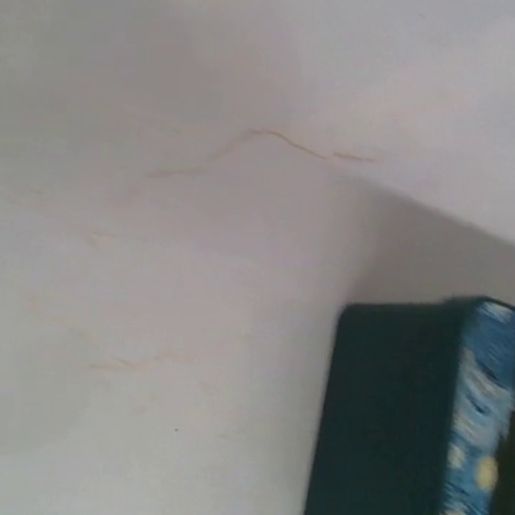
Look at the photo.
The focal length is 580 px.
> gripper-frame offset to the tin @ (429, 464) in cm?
5.7 cm right, 8.3 cm down and 7.0 cm forward
